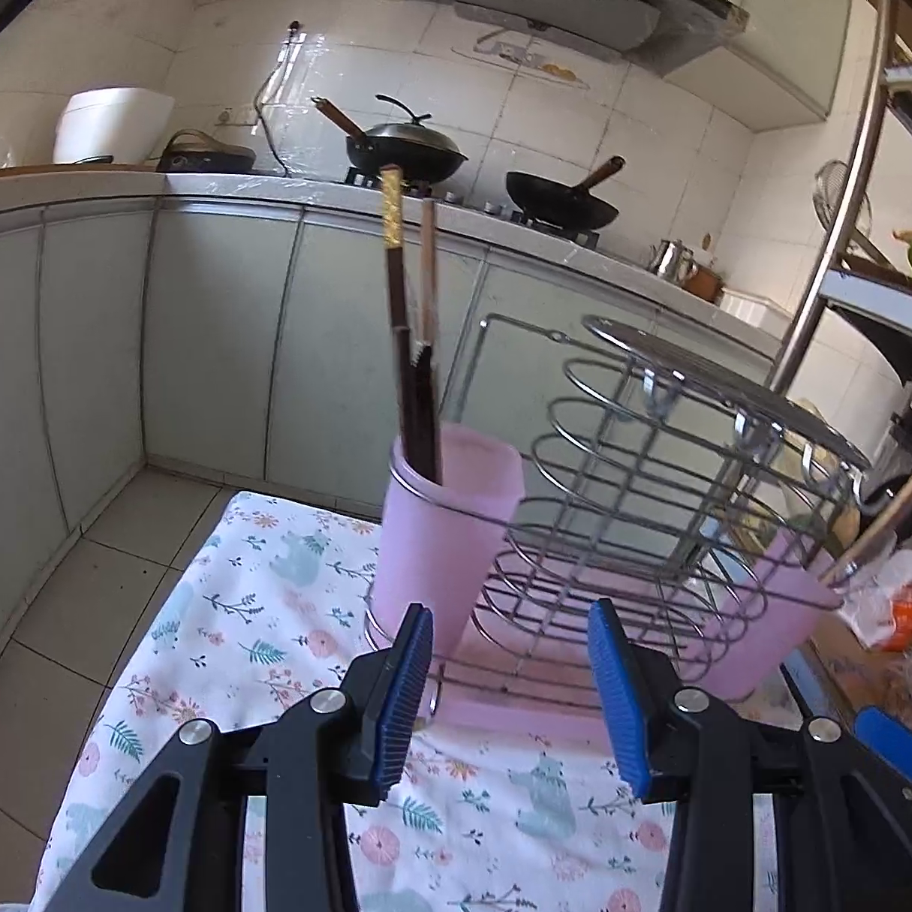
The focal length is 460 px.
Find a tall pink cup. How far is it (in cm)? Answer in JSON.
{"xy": [434, 550], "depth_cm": 19.6}
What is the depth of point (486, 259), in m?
0.83
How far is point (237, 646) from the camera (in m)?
0.24
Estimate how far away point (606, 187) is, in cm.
121.1
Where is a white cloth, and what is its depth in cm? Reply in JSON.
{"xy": [498, 838], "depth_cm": 20.1}
